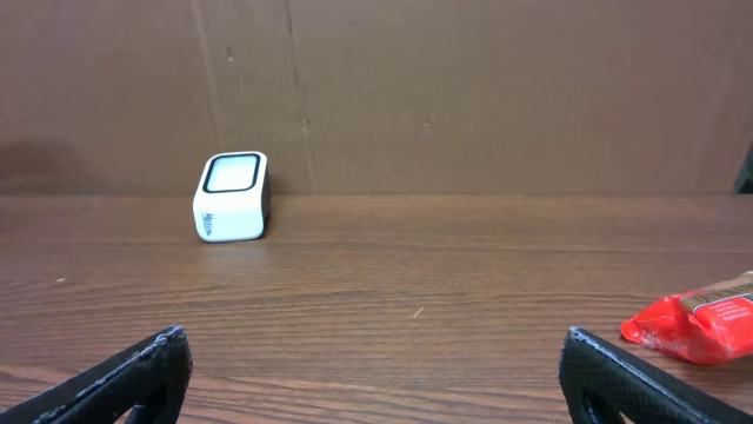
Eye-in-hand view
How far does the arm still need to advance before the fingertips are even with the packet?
147 millimetres
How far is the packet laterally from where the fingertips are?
235 millimetres right
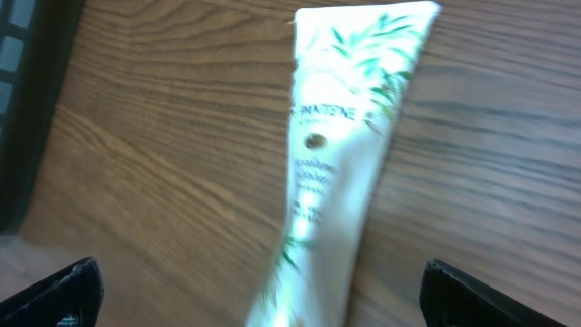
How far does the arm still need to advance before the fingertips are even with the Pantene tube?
104 millimetres
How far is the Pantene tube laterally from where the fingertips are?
49 millimetres right
